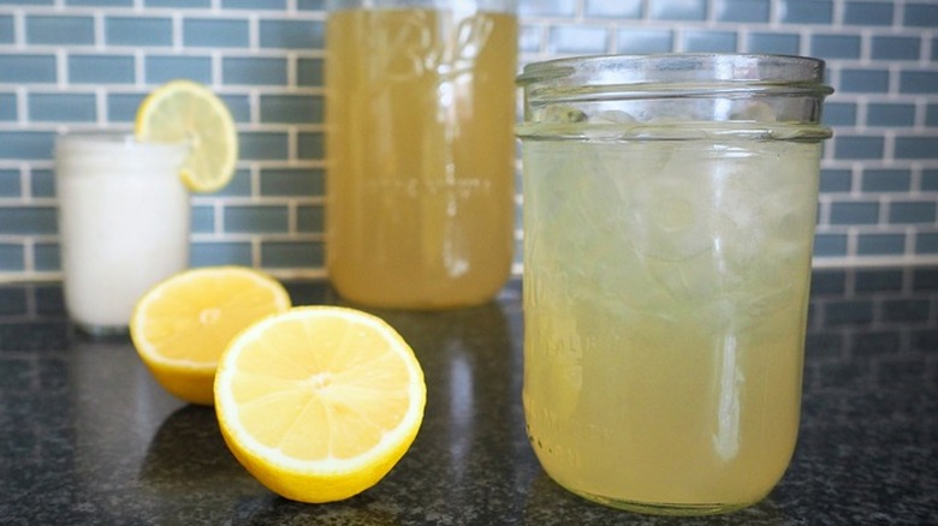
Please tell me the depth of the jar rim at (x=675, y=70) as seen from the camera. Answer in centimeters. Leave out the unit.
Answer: 39.8
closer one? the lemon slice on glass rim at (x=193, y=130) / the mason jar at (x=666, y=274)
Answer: mason jar
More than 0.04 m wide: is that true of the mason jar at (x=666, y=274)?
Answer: yes
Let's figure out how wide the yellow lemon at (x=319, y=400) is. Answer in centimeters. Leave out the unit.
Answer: 5.9
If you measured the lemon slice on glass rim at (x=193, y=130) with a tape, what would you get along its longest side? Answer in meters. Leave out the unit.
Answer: 0.052
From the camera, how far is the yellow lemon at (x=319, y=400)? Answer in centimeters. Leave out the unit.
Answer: 42.3
